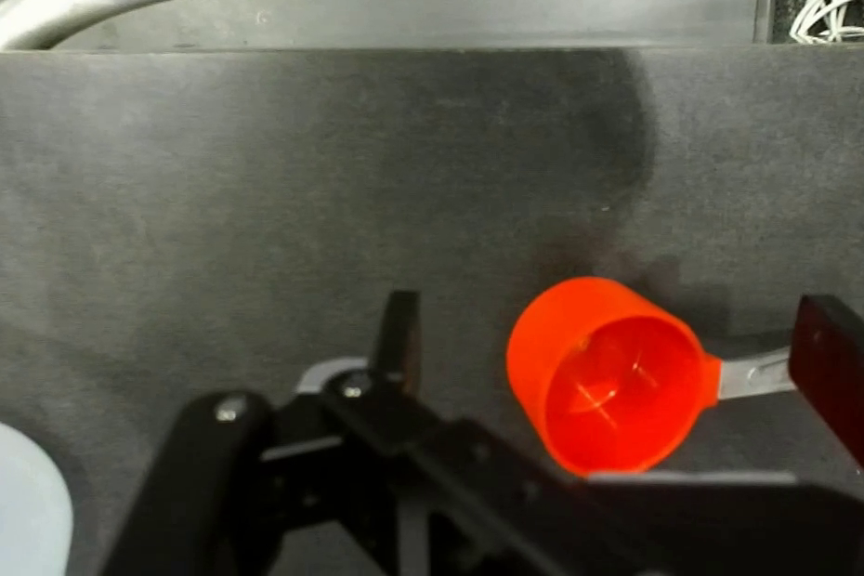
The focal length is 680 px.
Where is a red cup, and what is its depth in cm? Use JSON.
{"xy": [613, 373], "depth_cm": 22.7}
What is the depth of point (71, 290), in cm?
23.0
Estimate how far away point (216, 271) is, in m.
0.227
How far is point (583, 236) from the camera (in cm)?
22.1
